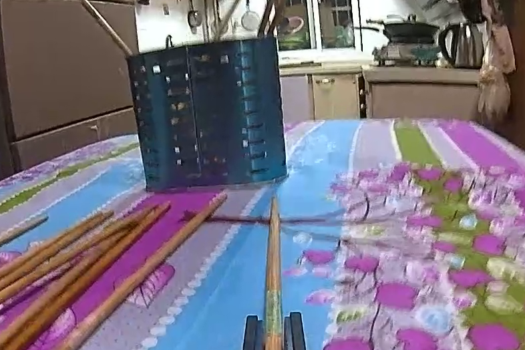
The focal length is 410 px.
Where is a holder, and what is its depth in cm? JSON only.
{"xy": [209, 115], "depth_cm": 36.8}
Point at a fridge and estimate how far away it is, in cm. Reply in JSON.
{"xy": [52, 18], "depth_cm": 85.7}
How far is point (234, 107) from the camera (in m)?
0.364
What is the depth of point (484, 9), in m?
1.153
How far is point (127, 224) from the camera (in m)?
0.318
